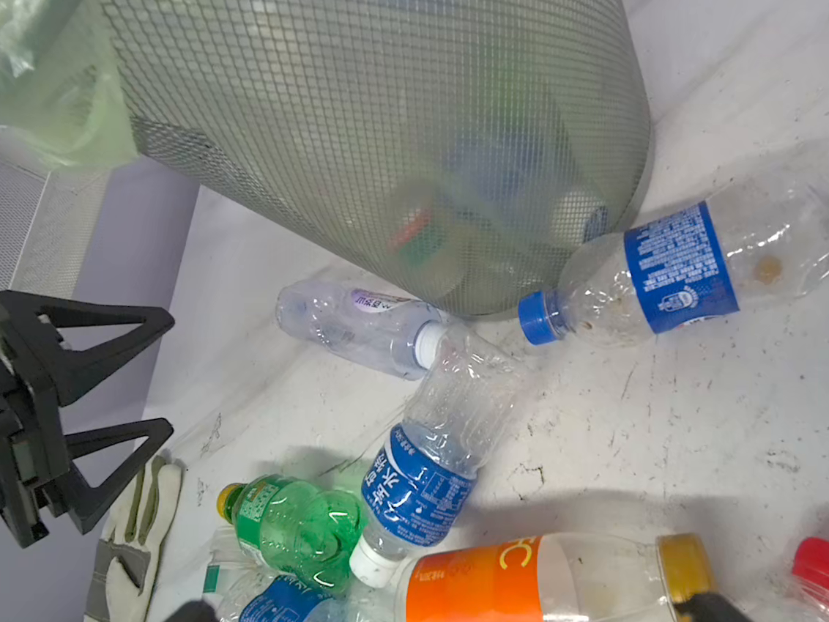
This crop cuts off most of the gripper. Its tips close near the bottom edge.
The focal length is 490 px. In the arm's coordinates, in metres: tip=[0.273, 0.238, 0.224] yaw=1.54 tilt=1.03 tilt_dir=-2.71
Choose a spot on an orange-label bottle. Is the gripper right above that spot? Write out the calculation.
Orange-label bottle: pixel (512, 613)
Where the gripper would land: (670, 588)
Offset right in the image ≈ -0.068 m
Offset up in the image ≈ -0.010 m
Image right, in the arm's axes = (cos(yaw), sin(yaw)) = (cos(1.54), sin(1.54)) = (0.031, 1.000)
Image up, in the arm's axes = (-sin(yaw), cos(yaw)) = (-1.000, 0.031)
Move = offset right × image right + offset up × image up = -0.068 × (0.031, 1.000) + (-0.010) × (-1.000, 0.031) = (0.008, -0.068) m
Goal = tip + move = (0.273, 0.238) + (0.008, -0.068) = (0.281, 0.170) m
Distance to move = √(0.008² + (-0.068)²) = 0.068 m
Lined up (within 0.02 m)? 0.068 ≥ 0.02, so no
